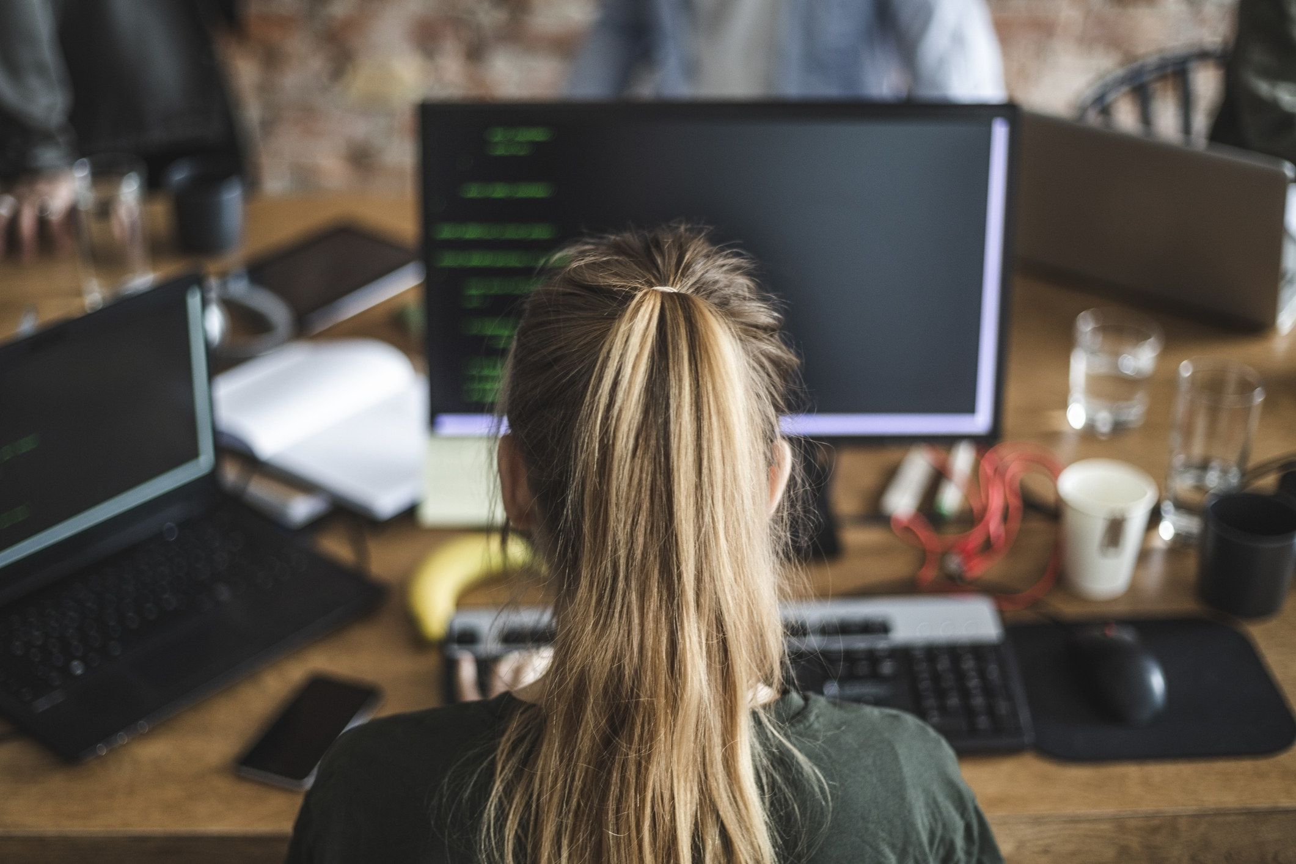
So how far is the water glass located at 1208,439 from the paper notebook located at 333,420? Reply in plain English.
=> The distance is about 2.5 feet.
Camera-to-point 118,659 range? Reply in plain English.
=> 4.5 feet from the camera.
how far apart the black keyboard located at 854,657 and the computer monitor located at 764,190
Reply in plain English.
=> Straight line: 1.2 feet.
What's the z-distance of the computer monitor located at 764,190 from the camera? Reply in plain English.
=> It's roughly 4.7 feet from the lens.
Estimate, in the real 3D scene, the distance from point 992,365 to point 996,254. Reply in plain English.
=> About 0.3 feet.
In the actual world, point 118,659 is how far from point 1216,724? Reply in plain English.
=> Approximately 2.6 feet.
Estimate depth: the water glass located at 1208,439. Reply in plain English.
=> Estimated at 5.1 feet.
